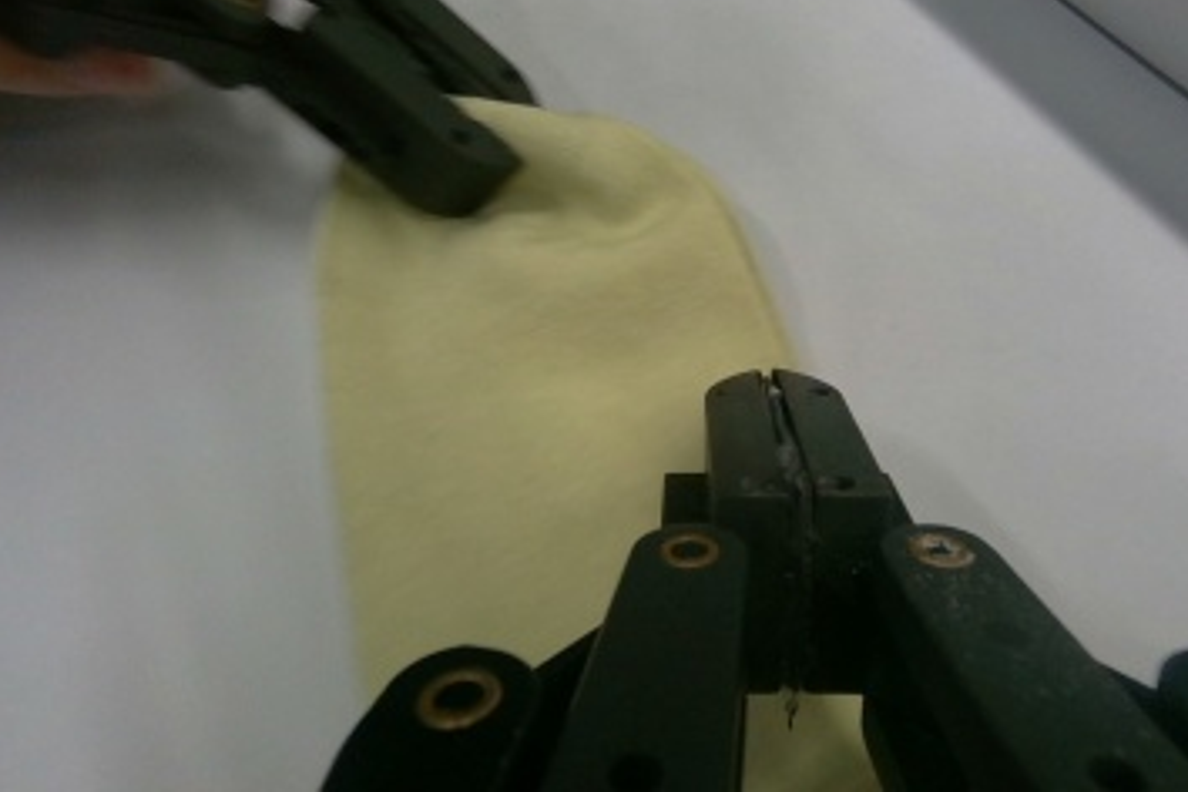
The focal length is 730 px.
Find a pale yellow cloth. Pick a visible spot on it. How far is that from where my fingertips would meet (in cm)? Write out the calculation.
Where the fingertips would meet: at (760, 445), depth ~ 11.2 cm
Pale yellow cloth: at (538, 323), depth ~ 12.1 cm
Ahead = object depth - fingertip depth = 12.1 - 11.2 = 0.9 cm
Right of the fingertips ~ -3.6 cm
Down from the fingertips ~ -1.9 cm
Straight-line distance = sqrt(ahead**2 + right**2 + down**2) = sqrt(0.9**2 + (-3.6)**2 + (-1.9)**2) = 4.2 cm
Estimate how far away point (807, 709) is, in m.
0.086
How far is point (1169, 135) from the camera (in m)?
0.151
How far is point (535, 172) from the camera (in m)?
0.131
